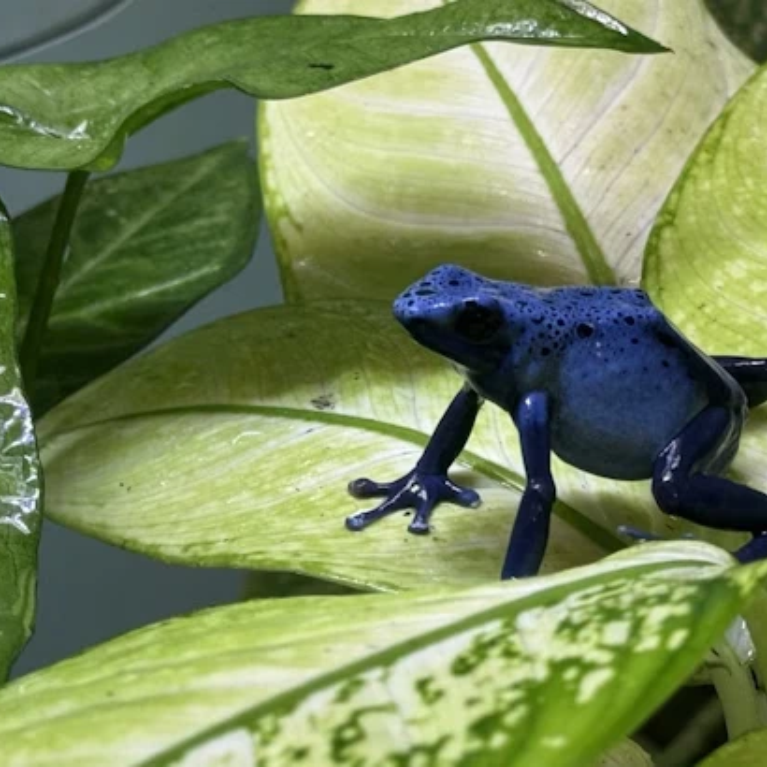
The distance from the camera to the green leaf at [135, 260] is 22.4 cm.
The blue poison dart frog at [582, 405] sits 17.1 cm from the camera.
